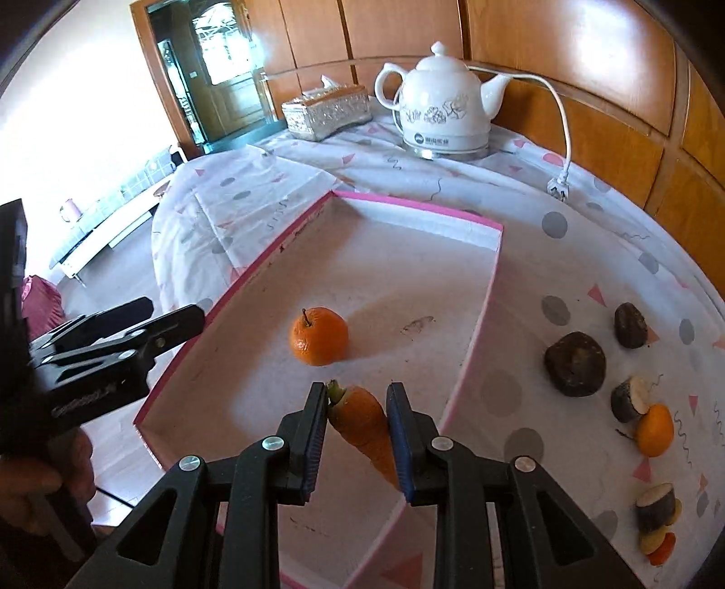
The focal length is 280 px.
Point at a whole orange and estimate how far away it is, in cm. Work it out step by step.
Pixel: (320, 335)
Edge pixels: (289, 340), (348, 333)
Span in the image = √((348 − 289)² + (340 − 333)²) = 59 px
True span ≈ 3.8 cm
Distance from the camera = focal length × true span / span in the image = 280 × 3.8 / 59 = 18.0 cm
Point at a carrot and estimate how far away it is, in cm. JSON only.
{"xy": [363, 426], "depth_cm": 10.6}
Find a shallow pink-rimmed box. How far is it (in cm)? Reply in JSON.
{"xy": [407, 207], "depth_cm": 25.3}
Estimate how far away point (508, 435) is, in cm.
14.5
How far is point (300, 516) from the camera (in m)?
0.133
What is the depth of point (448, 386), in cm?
16.8
